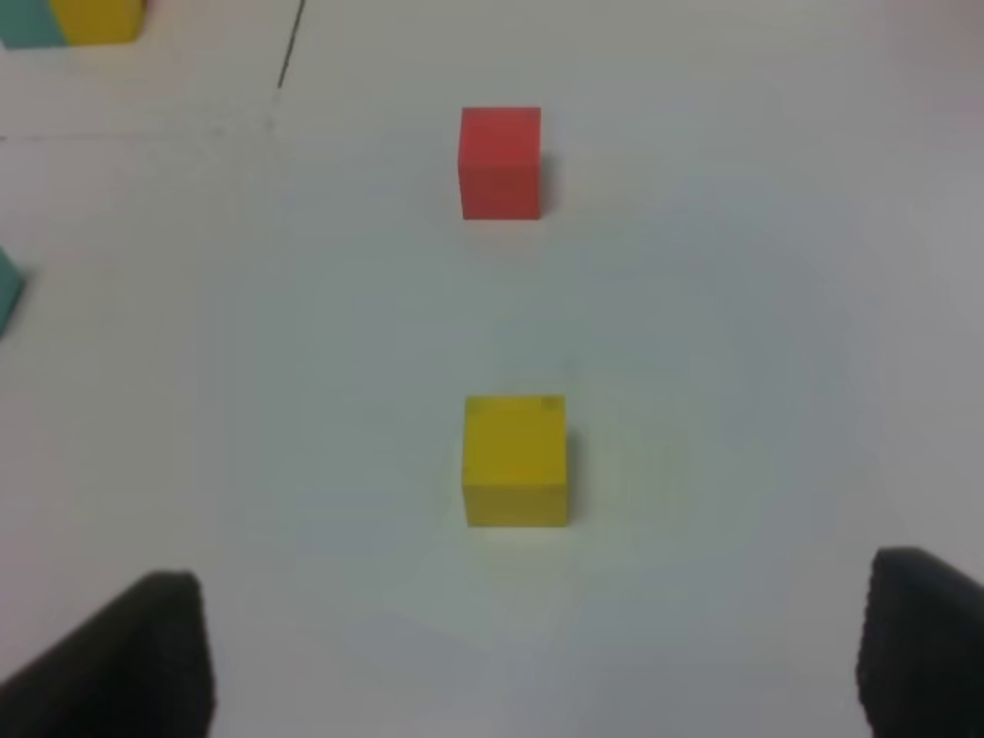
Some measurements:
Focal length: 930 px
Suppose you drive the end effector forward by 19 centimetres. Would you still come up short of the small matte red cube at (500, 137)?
Yep.
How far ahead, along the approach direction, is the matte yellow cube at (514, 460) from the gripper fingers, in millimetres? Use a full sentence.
The remaining forward travel before the fingers are even with the matte yellow cube at (514, 460) is 213 millimetres.
